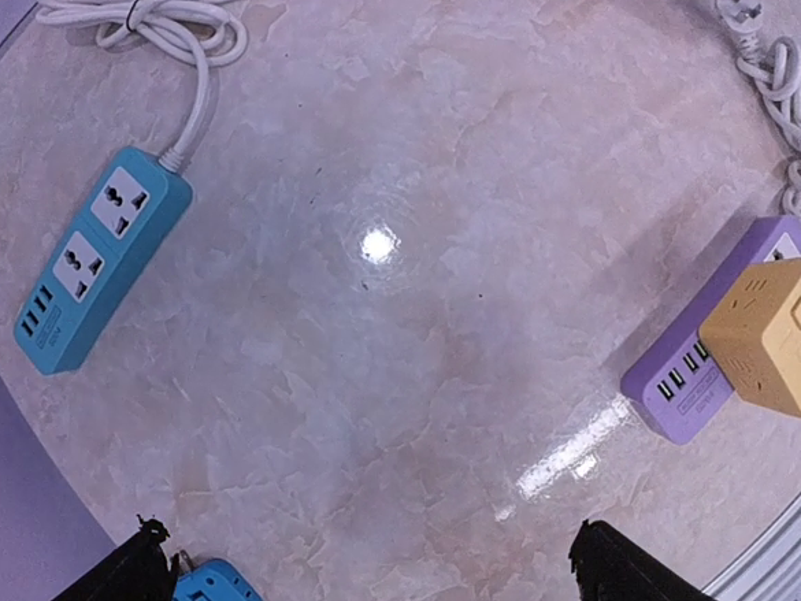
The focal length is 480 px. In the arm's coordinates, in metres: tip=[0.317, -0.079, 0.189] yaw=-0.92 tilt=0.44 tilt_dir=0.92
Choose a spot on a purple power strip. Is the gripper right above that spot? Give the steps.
Purple power strip: at (678, 388)
Spot straight below the gripper: (407, 396)
Error right in the image ≈ 0.153 m
Error up in the image ≈ 0.004 m
Image right, in the arm's axes = (cos(yaw), sin(yaw)) = (cos(-0.92), sin(-0.92)) = (0.606, -0.796)
Image up, in the arm's axes = (-sin(yaw), cos(yaw)) = (0.796, 0.606)
Move = error right * image right + error up * image up = 0.153 * (0.606, -0.796) + 0.004 * (0.796, 0.606) = (0.096, -0.119) m
New position = tip + move = (0.317, -0.079) + (0.096, -0.119) = (0.413, -0.198) m
Distance to move = sqrt(0.096^2 + (-0.119)^2) = 0.153 m
Lined up (within 0.02 m)? 0.153 >= 0.02, so no
